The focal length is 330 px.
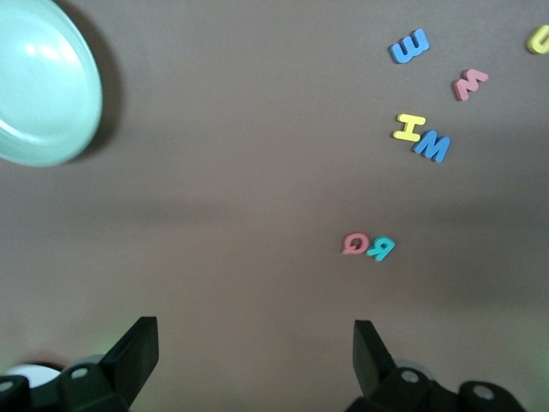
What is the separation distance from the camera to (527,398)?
0.573 metres

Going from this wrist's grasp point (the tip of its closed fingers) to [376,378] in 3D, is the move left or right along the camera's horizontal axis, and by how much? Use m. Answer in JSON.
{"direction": "right", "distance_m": 0.045}

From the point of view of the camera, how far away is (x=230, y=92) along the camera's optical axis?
0.400m

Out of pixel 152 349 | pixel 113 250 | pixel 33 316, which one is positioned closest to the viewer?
pixel 152 349

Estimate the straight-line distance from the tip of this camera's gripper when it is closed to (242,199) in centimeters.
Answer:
29.9

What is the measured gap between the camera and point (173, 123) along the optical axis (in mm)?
415

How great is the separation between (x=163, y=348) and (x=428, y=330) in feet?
1.428

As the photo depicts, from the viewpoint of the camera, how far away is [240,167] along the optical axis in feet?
1.427

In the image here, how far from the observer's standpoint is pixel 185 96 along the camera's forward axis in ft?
1.320

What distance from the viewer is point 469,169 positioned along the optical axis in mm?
427

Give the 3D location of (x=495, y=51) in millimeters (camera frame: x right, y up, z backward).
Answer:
(249, 181, -376)

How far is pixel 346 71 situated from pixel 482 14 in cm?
15.6

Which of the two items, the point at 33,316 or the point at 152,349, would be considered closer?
the point at 152,349

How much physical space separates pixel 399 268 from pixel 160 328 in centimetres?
38.7

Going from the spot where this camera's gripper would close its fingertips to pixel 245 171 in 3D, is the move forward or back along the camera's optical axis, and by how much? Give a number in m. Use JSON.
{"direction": "forward", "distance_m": 0.272}

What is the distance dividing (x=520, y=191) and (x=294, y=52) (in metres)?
0.344

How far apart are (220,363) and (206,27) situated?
19.86 inches

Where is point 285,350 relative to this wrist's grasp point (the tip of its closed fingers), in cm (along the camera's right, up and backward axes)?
(2.4, -17.1, -38.4)

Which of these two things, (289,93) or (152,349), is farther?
(289,93)

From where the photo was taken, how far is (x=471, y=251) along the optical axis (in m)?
0.471

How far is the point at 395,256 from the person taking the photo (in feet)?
1.566

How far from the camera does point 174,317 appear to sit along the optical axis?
0.529m

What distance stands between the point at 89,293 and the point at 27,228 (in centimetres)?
13.0

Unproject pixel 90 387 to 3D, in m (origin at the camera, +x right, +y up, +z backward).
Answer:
(-0.058, -0.056, -0.103)

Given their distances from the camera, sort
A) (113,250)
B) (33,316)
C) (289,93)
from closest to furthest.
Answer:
(289,93), (113,250), (33,316)

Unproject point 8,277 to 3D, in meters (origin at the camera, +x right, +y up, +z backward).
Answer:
(-0.417, -0.105, -0.511)
